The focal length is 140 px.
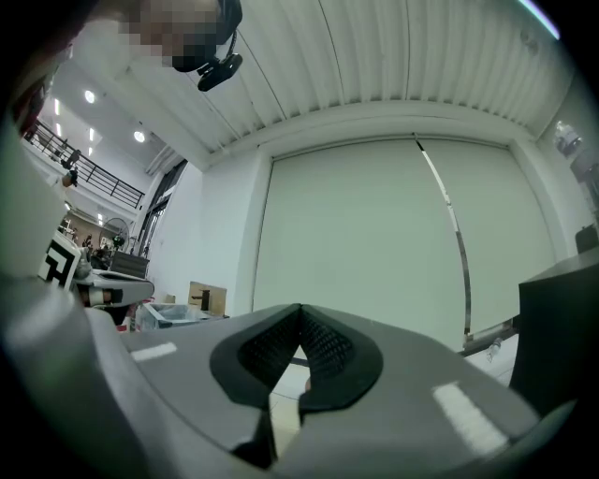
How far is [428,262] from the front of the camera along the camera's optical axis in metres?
0.814

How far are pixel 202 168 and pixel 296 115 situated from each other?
1.734 m

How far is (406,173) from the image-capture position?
1.080 m

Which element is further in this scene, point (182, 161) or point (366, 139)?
point (182, 161)

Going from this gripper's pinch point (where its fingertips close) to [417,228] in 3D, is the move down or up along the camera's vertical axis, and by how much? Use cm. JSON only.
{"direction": "up", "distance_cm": 12.1}

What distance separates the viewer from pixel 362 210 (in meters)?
1.111

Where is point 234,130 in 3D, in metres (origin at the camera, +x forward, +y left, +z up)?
(1.631, 0.969, 1.530)

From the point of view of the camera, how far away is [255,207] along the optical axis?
137.7 cm

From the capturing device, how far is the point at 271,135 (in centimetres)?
154.7

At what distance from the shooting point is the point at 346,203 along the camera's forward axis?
118.2 cm

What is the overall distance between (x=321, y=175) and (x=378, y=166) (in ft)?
1.884

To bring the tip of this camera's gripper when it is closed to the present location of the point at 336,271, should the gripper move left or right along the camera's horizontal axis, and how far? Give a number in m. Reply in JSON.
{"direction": "right", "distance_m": 0.260}

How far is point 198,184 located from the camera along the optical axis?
195.8cm

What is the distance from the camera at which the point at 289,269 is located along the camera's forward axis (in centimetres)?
114.9

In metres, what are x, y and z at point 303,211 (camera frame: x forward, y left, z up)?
(1.298, -0.013, 0.238)

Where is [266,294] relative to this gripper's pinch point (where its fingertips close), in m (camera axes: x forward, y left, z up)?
(1.036, 0.300, -0.430)

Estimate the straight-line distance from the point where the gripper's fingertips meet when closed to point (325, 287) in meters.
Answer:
0.972

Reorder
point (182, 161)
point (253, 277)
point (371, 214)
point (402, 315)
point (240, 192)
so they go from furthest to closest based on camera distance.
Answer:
point (182, 161), point (240, 192), point (253, 277), point (371, 214), point (402, 315)

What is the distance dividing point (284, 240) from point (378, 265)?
79.7 cm

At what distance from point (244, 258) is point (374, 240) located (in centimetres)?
106.5

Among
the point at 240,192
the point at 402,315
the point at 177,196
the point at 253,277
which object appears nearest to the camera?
the point at 402,315

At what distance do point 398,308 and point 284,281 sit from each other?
0.873 m

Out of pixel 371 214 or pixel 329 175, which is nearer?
pixel 371 214

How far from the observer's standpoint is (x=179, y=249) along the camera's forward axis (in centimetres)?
154.5

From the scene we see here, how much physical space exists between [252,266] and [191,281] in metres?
0.735

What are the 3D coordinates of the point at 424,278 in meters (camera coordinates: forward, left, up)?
(0.791, -0.850, -0.285)

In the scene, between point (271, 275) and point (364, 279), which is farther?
point (271, 275)
